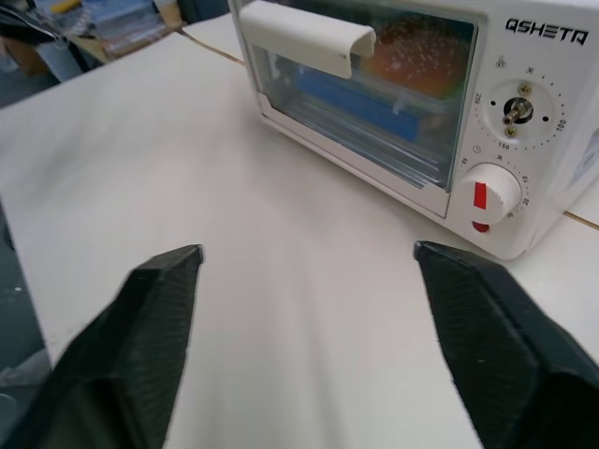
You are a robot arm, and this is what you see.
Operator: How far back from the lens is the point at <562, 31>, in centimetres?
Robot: I'd say 15.6 cm.
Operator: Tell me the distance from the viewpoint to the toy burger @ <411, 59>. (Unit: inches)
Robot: It's about 9.4 in away.
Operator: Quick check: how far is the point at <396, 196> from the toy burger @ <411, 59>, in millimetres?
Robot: Roughly 107 mm in a straight line.
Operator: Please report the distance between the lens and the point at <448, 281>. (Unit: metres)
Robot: I'd estimate 0.083 m.
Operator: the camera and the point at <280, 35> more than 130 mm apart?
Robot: yep
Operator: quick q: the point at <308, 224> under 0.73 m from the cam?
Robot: yep
